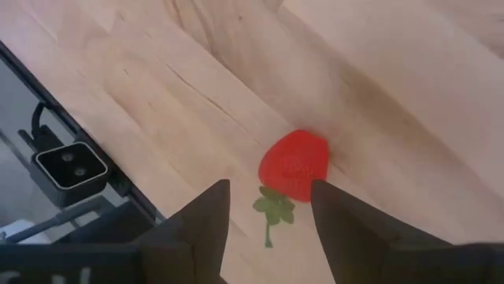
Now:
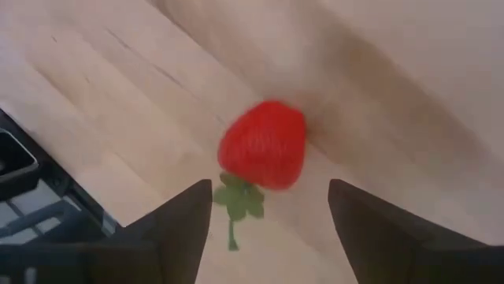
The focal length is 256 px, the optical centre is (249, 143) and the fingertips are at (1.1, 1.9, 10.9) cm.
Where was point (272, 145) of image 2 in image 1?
[302, 166]
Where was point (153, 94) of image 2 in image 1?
[204, 119]
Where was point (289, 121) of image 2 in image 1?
[316, 147]
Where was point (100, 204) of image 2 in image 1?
[153, 204]
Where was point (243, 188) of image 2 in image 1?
[278, 198]
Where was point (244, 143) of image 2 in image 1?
[281, 165]
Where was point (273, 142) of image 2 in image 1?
[303, 164]
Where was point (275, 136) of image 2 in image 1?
[304, 160]
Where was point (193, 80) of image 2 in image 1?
[238, 110]
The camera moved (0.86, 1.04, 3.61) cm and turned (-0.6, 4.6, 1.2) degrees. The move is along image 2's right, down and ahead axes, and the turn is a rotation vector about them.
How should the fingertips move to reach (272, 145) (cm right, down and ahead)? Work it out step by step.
Same point in image 1: (302, 166)
Lens distortion: small
With the camera's turn undone = (302, 166) rotated by (0.6, -4.6, -1.2) degrees = (281, 162)
Shift in y = 162 − 145 = 17 px
Pixels from centre = 162 − 143 = 19 px
Depth = (focal length × move down − pixels from centre × move ahead) ÷ shift = (256 × 1.04 − 19 × 3.61) ÷ 17 = (266.24 − 68.59) ÷ 17 = 197.65 ÷ 17 = 11.6 cm
Right of the camera = (x − centre x) × depth ÷ focal length = (272 − 249) × 11.6 ÷ 256 = 1.0 cm
Down from the camera = (y − centre y) × depth ÷ focal length = (145 − 143) × 11.6 ÷ 256 = 0.1 cm
Offset = (right, down, depth) − fingertips = (1.0, 0.1, 11.6) − (1.1, 1.9, 10.9) = (-0.1, -1.8, 0.7) cm
Between the fingers? maybe
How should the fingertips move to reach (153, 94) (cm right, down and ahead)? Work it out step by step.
Same point in image 1: (204, 119)
Lens distortion: small
With the camera's turn undone = (204, 119) rotated by (0.6, -4.6, -1.2) degrees = (182, 117)
Shift in x = 182 − 153 = 29 px
Pixels from centre = 182 − 249 = -67 px
Depth = (focal length × move right − pixels from centre × move ahead) ÷ shift = (256 × 0.86 − (-67) × 3.61) ÷ 29 = (220.16 − (-241.87)) ÷ 29 = 462.03 ÷ 29 = 15.9 cm
Right of the camera = (x − centre x) × depth ÷ focal length = (153 − 249) × 15.9 ÷ 256 = -6.0 cm
Down from the camera = (y − centre y) × depth ÷ focal length = (94 − 143) × 15.9 ÷ 256 = -3.0 cm
Offset = (right, down, depth) − fingertips = (-6.0, -3.0, 15.9) − (1.1, 1.9, 10.9) = (-7.1, -4.9, 5.0) cm
Between the fingers? no
